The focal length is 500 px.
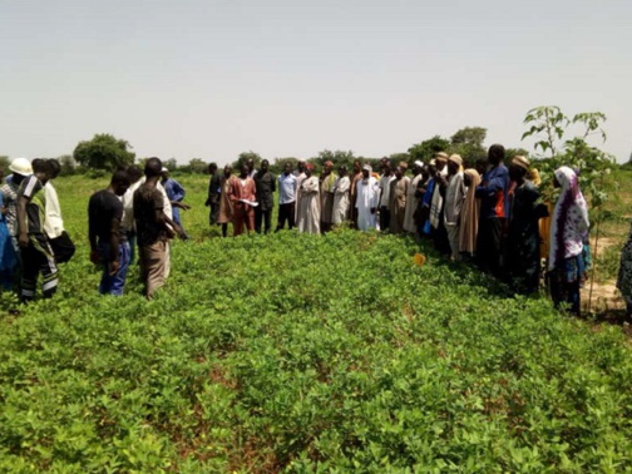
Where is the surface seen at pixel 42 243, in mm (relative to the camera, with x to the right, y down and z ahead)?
(-3442, 87, 6381)

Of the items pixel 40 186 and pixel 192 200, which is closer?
pixel 40 186

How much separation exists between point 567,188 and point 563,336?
2.31 metres

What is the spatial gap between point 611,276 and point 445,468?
7.40m

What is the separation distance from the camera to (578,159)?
248 inches

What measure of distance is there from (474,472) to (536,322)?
2656 mm

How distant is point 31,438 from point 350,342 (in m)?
2.42

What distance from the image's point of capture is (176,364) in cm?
396

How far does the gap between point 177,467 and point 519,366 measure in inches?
110

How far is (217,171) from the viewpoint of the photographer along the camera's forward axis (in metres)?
13.3

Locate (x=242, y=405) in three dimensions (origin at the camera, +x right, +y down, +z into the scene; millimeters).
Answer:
(-537, 1240, 3676)

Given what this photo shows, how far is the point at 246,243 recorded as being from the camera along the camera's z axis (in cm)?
995

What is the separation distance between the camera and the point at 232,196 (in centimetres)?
1188

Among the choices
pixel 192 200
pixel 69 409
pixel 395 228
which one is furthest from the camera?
pixel 192 200

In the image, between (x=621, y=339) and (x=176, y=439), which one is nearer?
(x=176, y=439)

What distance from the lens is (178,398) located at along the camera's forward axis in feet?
11.9

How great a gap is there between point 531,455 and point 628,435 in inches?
41.3

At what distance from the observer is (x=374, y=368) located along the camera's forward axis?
3884 millimetres

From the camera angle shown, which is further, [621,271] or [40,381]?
[621,271]

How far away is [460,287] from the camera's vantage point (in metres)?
6.36

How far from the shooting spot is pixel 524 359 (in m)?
4.19

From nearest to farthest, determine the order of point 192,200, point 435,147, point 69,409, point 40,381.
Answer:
point 69,409, point 40,381, point 192,200, point 435,147

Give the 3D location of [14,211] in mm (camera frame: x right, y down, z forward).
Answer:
(-3999, -341, 6749)
